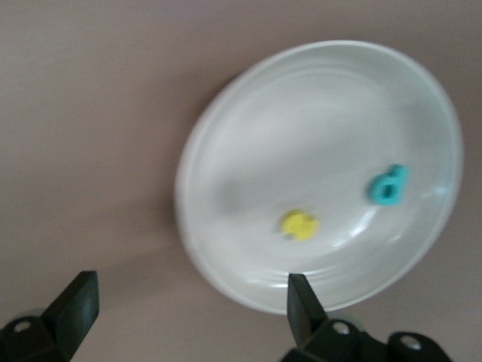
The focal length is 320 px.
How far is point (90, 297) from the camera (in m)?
0.142
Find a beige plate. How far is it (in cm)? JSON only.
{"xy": [198, 136], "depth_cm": 20.1}
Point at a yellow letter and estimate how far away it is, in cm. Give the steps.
Pixel: (299, 225)
Edges: (291, 238), (305, 213)
Apparent size = √((305 − 291)² + (238 − 213)²) = 29 px
Physical size ≈ 2.3 cm
Depth = focal length × physical size / apparent size = 320 × 2.3 / 29 = 25.4 cm
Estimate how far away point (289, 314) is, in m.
0.142
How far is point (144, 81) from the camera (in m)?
0.209
